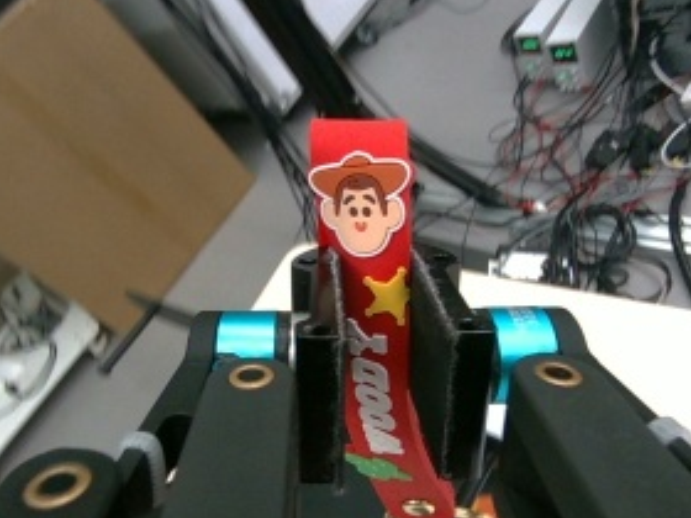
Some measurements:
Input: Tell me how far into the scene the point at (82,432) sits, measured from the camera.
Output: 5.0 feet
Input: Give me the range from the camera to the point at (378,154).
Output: 0.3 feet
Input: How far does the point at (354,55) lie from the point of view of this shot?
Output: 6.9 feet
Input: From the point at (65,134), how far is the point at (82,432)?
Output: 2.8 feet
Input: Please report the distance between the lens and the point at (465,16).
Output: 6.2 feet
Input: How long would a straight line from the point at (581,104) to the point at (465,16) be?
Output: 2.4 feet
